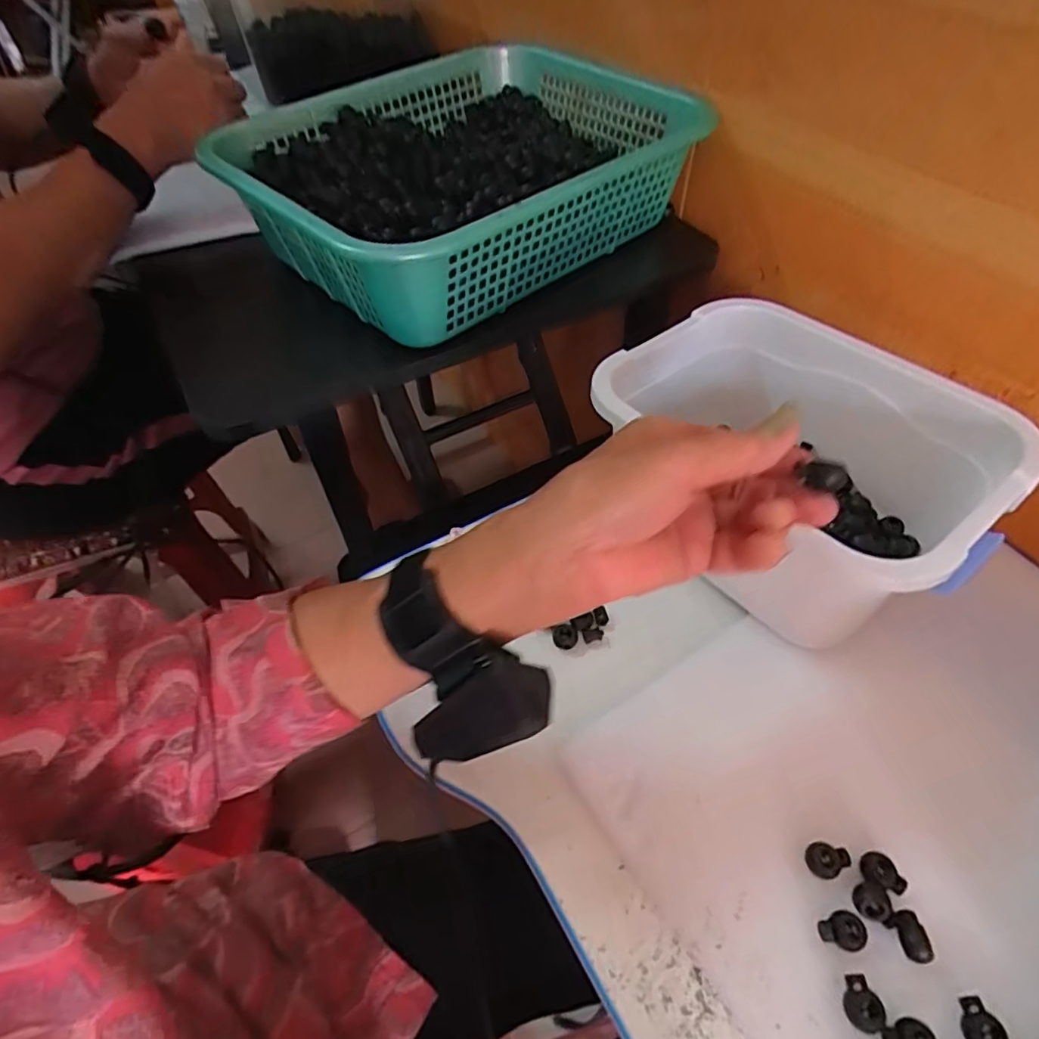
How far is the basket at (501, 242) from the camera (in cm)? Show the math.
Endpoints: (268, 246), (715, 110)
True size: about 43.8 cm
Size in the image = sqrt((715 - 268)^2 + (246 - 110)^2) = 467 px
Focal length: about 590 px
Depth = focal length * true size / size in the image = 590 * 43.8 / 467 = 55.3 cm
